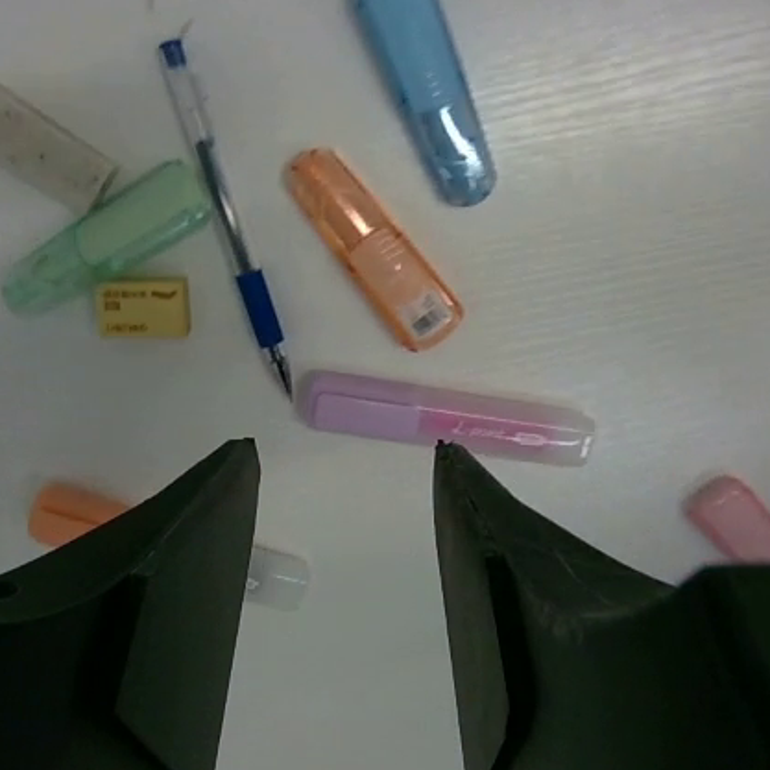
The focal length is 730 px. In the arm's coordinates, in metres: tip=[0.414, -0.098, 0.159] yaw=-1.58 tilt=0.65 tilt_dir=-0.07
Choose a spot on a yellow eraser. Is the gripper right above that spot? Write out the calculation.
Yellow eraser: at (137, 309)
Where the gripper would land: (336, 335)
Gap right in the picture ≈ -0.073 m
Gap up in the picture ≈ 0.013 m
Picture right, in the arm's axes = (cos(yaw), sin(yaw)) = (cos(-1.58), sin(-1.58)) = (-0.009, -1.000)
Picture up, in the arm's axes = (-sin(yaw), cos(yaw)) = (1.000, -0.009)
Move = gap right * picture right + gap up * picture up = -0.073 * (-0.009, -1.000) + 0.013 * (1.000, -0.009) = (0.014, 0.073) m
New position = tip + move = (0.414, -0.098) + (0.014, 0.073) = (0.428, -0.025) m
Distance to move = sqrt(0.014^2 + 0.073^2) = 0.074 m
Lined up (within 0.02 m)? 0.074 >= 0.02, so no
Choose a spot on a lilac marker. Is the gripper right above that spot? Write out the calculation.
Lilac marker: at (342, 403)
Where the gripper would land: (336, 335)
Gap right in the picture ≈ 0.002 m
Gap up in the picture ≈ -0.025 m
Picture right, in the arm's axes = (cos(yaw), sin(yaw)) = (cos(-1.58), sin(-1.58)) = (-0.009, -1.000)
Picture up, in the arm's axes = (-sin(yaw), cos(yaw)) = (1.000, -0.009)
Move = gap right * picture right + gap up * picture up = 0.002 * (-0.009, -1.000) + (-0.025) * (1.000, -0.009) = (-0.025, -0.002) m
New position = tip + move = (0.414, -0.098) + (-0.025, -0.002) = (0.389, -0.100) m
Distance to move = sqrt((-0.025)^2 + (-0.002)^2) = 0.025 m
Lined up (within 0.02 m)? 0.025 >= 0.02, so no
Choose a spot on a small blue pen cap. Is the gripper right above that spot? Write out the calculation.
Small blue pen cap: at (396, 4)
Where the gripper would land: (336, 335)
Gap right in the picture ≈ 0.022 m
Gap up in the picture ≈ 0.116 m
Picture right, in the arm's axes = (cos(yaw), sin(yaw)) = (cos(-1.58), sin(-1.58)) = (-0.009, -1.000)
Picture up, in the arm's axes = (-sin(yaw), cos(yaw)) = (1.000, -0.009)
Move = gap right * picture right + gap up * picture up = 0.022 * (-0.009, -1.000) + 0.116 * (1.000, -0.009) = (0.116, -0.023) m
New position = tip + move = (0.414, -0.098) + (0.116, -0.023) = (0.530, -0.121) m
Distance to move = sqrt(0.116^2 + (-0.023)^2) = 0.118 m
Lined up (within 0.02 m)? 0.118 >= 0.02, so no
